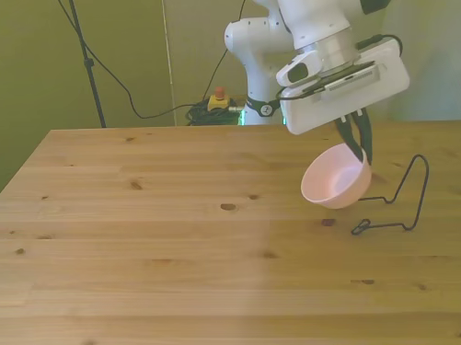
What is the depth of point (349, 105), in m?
0.570
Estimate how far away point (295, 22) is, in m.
0.538
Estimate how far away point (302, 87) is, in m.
0.559
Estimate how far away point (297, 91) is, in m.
0.561
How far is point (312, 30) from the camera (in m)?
0.529
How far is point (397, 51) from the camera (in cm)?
54.8
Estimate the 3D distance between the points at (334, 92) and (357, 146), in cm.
9.9
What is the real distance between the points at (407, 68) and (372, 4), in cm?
11.5
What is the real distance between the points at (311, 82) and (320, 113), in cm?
5.4
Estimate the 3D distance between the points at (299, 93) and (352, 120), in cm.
9.9
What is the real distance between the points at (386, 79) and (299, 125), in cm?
14.7
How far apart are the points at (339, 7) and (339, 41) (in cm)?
4.9
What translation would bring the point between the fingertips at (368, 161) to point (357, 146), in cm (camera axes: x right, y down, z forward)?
-2.5, -2.4, -1.6
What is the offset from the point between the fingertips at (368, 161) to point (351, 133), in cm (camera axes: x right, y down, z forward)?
-3.7, -4.5, -2.1
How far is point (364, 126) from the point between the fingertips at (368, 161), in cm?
6.4
